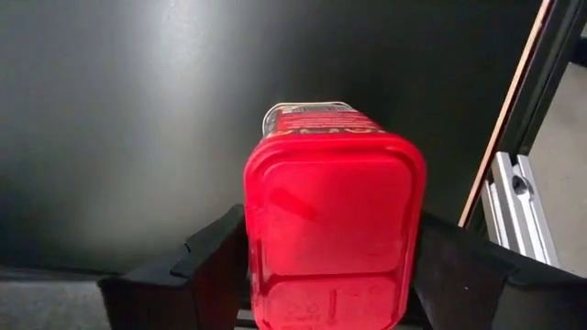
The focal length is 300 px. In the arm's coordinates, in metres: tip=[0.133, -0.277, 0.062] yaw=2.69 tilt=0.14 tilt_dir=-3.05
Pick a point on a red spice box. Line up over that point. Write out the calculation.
Red spice box: at (332, 220)
Going straight down, the gripper lands at: (323, 219)
Offset right in the picture ~ -0.003 m
Offset up in the picture ~ 0.013 m
Picture right, in the arm's axes = (cos(yaw), sin(yaw)) = (cos(2.69), sin(2.69)) = (-0.900, 0.436)
Picture up, in the arm's axes = (-sin(yaw), cos(yaw)) = (-0.436, -0.900)
Move = offset right * picture right + offset up * picture up = -0.003 * (-0.900, 0.436) + 0.013 * (-0.436, -0.900) = (-0.003, -0.013) m
New position = tip + move = (0.133, -0.277) + (-0.003, -0.013) = (0.130, -0.290) m
Length of the move = sqrt((-0.003)**2 + (-0.013)**2) = 0.013 m
Lined up to begin with (within 0.02 m)? 0.013 < 0.02, so yes
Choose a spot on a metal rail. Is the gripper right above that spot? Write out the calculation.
Metal rail: at (515, 197)
Going straight down, the gripper lands at: (323, 219)
Offset right in the picture ~ 0.114 m
Offset up in the picture ~ -0.011 m, ignoring height (the point only appears above the landing spot because of the viewpoint)
Picture right, in the arm's axes = (cos(yaw), sin(yaw)) = (cos(2.69), sin(2.69)) = (-0.900, 0.436)
Picture up, in the arm's axes = (-sin(yaw), cos(yaw)) = (-0.436, -0.900)
Move = offset right * picture right + offset up * picture up = 0.114 * (-0.900, 0.436) + (-0.011) * (-0.436, -0.900) = (-0.098, 0.060) m
New position = tip + move = (0.133, -0.277) + (-0.098, 0.060) = (0.035, -0.217) m
Length of the move = sqrt((-0.098)**2 + 0.060**2) = 0.115 m
Lined up (within 0.02 m)? 0.115 >= 0.02, so no
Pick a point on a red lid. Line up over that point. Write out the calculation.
Red lid: at (257, 229)
Going straight down, the gripper lands at: (323, 219)
Offset right in the picture ~ -0.023 m
Offset up in the picture ~ 0.011 m, ignoring height (the point only appears below the landing spot because of the viewpoint)
Picture right, in the arm's axes = (cos(yaw), sin(yaw)) = (cos(2.69), sin(2.69)) = (-0.900, 0.436)
Picture up, in the arm's axes = (-sin(yaw), cos(yaw)) = (-0.436, -0.900)
Move = offset right * picture right + offset up * picture up = -0.023 * (-0.900, 0.436) + 0.011 * (-0.436, -0.900) = (0.016, -0.020) m
New position = tip + move = (0.133, -0.277) + (0.016, -0.020) = (0.149, -0.297) m
Length of the move = sqrt(0.016**2 + (-0.020)**2) = 0.026 m
Lined up to begin with (within 0.02 m)? 0.026 >= 0.02, so no
